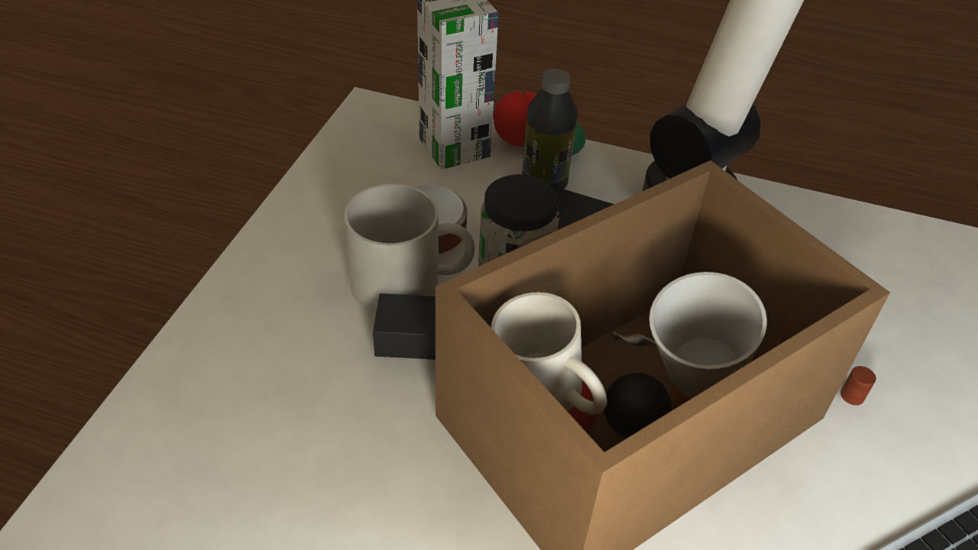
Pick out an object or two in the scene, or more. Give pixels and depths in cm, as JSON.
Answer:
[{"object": "box", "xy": [456, 79], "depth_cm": 97.2}, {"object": "mug", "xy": [546, 336], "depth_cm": 73.6}]

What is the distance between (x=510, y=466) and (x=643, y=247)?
0.247 m

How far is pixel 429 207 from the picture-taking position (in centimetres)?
87.1

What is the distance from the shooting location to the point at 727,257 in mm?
823

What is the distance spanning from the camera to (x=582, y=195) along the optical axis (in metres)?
0.998

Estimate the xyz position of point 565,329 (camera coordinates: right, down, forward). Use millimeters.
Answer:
(63, 45, 714)

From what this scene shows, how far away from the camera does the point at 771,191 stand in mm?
1052

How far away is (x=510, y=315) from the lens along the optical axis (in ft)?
2.318

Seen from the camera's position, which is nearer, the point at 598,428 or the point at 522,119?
the point at 598,428

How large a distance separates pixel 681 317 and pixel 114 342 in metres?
1.294

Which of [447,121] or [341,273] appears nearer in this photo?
[341,273]

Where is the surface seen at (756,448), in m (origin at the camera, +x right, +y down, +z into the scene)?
(0.228, 0.147, 0.745)

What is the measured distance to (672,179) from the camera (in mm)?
786

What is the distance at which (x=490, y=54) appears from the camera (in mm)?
970

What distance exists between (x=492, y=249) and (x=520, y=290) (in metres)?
0.105

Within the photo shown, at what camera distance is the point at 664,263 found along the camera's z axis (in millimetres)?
855

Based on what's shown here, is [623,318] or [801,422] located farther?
[623,318]

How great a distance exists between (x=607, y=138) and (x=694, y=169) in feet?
4.776
